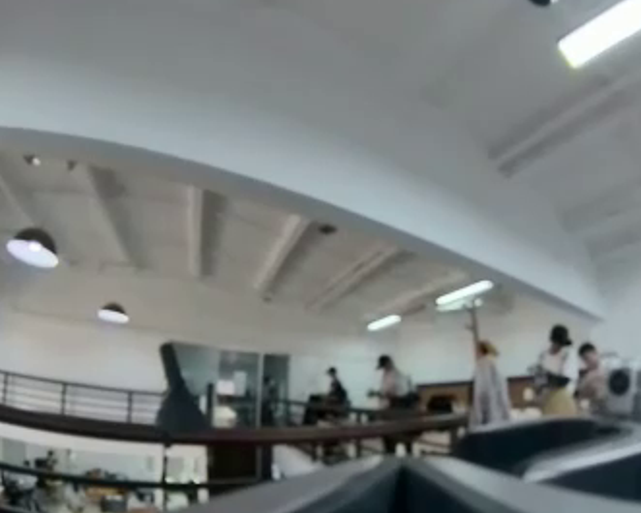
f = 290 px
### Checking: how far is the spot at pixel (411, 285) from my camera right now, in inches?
229.1 inches.

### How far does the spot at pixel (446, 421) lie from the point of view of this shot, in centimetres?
140.8 centimetres.

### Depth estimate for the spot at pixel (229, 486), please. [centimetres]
99.0 centimetres.

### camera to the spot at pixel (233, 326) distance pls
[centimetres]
664.4 centimetres.

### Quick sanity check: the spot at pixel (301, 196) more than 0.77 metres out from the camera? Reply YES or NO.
YES.

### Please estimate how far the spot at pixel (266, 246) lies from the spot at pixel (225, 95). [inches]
155.5 inches.

